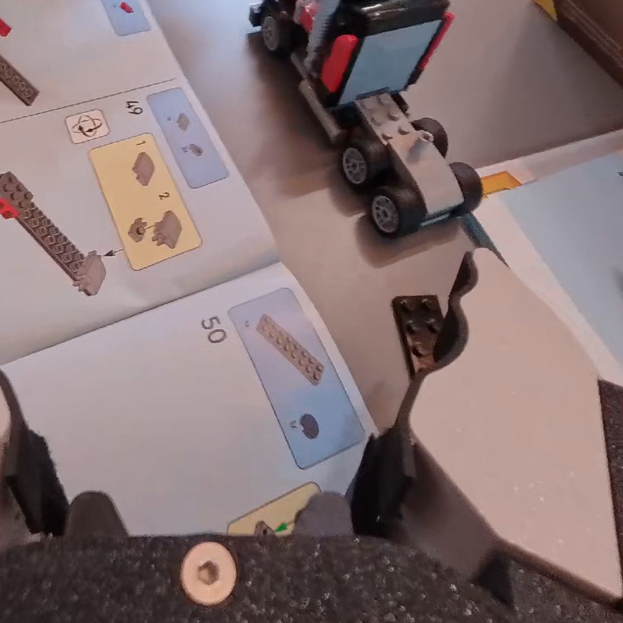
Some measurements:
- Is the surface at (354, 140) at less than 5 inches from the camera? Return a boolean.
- False
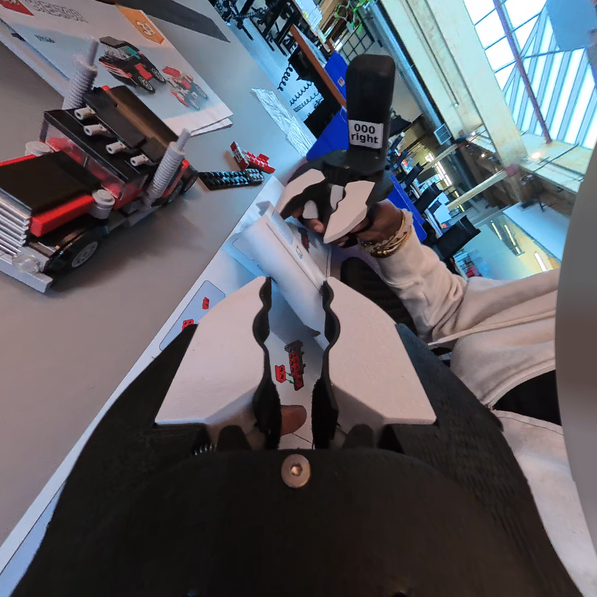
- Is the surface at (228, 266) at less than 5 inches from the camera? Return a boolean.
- False
